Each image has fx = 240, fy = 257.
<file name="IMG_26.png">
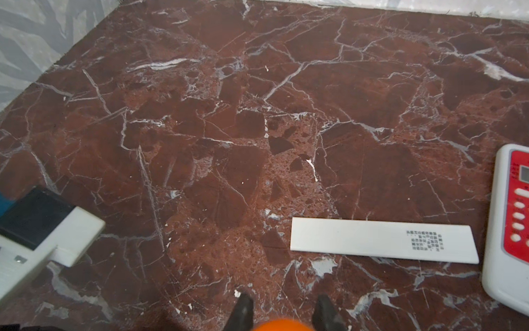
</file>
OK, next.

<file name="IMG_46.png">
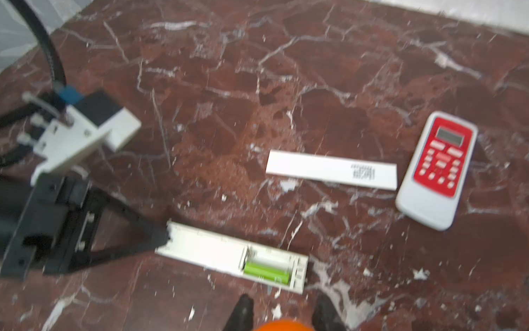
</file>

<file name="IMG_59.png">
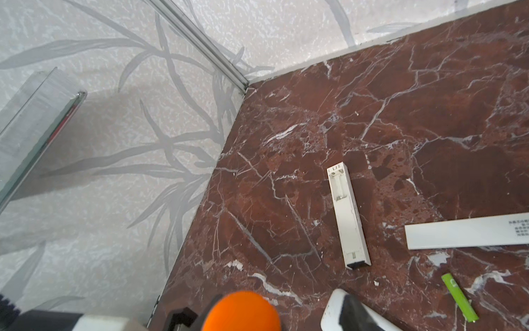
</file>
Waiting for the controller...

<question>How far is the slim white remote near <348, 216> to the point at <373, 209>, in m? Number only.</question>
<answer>0.040</answer>
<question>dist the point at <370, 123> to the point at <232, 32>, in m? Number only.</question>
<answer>0.461</answer>
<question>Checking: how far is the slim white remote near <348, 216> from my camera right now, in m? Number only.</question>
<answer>0.336</answer>
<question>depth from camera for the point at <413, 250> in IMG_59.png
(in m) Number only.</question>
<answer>0.282</answer>
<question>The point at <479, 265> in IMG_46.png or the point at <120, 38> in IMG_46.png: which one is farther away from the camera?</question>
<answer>point at <120, 38> in IMG_46.png</answer>
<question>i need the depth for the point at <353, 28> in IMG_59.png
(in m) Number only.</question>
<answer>0.513</answer>
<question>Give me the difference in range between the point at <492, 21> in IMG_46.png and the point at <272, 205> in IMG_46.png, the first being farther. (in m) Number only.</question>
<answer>0.108</answer>
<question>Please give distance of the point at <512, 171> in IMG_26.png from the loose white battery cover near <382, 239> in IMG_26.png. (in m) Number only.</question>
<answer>0.127</answer>
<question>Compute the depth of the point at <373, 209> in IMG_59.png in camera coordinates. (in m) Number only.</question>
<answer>0.338</answer>
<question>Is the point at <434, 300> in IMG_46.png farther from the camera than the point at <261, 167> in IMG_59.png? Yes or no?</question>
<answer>No.</answer>
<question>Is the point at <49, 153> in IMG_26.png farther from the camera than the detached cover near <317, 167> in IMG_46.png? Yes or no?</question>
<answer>Yes.</answer>
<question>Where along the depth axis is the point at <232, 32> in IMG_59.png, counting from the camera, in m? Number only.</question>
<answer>0.662</answer>
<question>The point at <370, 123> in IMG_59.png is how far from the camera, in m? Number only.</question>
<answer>0.404</answer>
